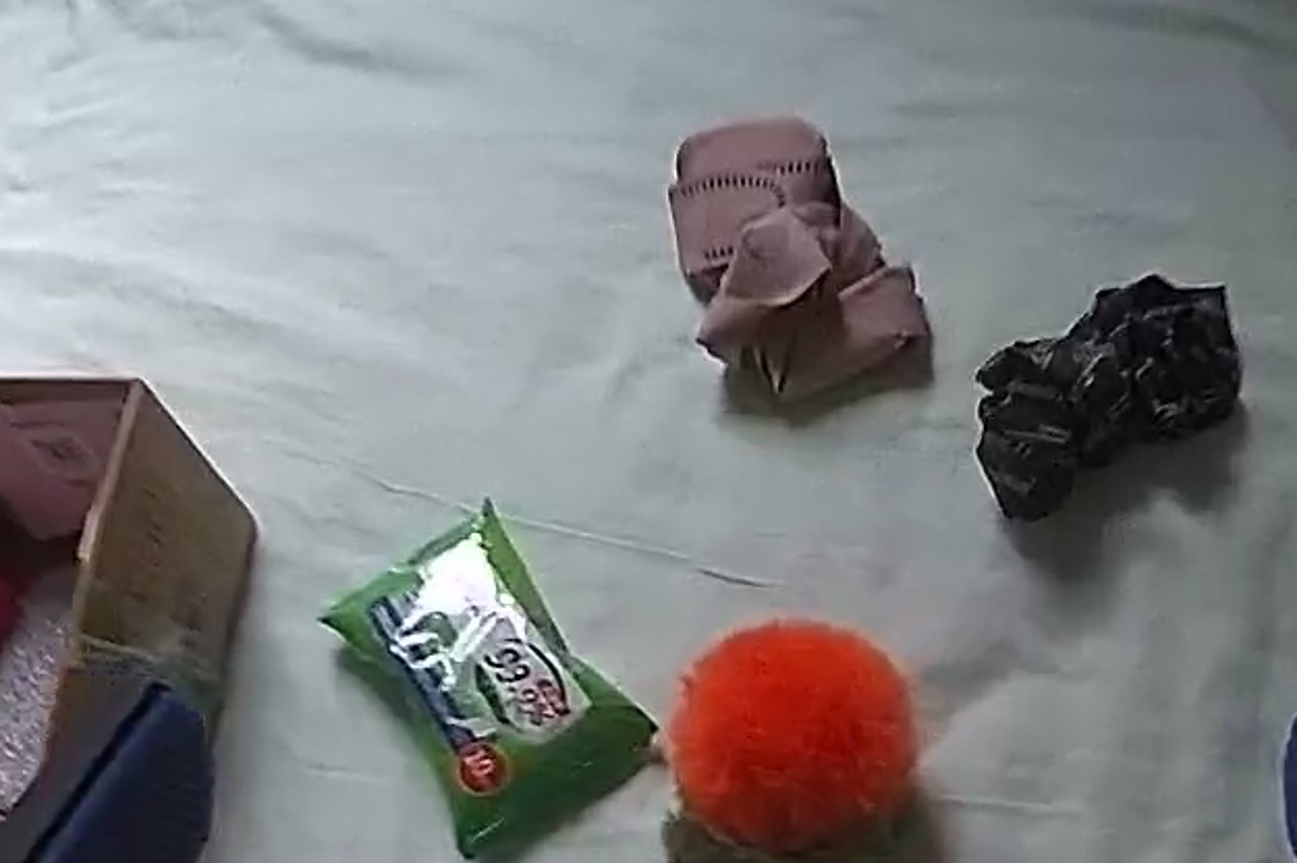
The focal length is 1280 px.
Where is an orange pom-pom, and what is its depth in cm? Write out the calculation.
Location: (789, 729)
Endpoints: (668, 759), (911, 714)
Apparent span = √((911 - 668)² + (759 - 714)²) = 247 px
Physical span ≈ 6.7 cm
Depth = focal length · physical span / apparent span = 1280 · 6.7 / 247 = 34.7 cm
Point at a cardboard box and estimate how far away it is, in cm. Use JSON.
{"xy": [15, 467], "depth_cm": 42.2}
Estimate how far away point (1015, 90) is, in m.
0.52
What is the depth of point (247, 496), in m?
0.46
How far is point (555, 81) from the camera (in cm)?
56.6
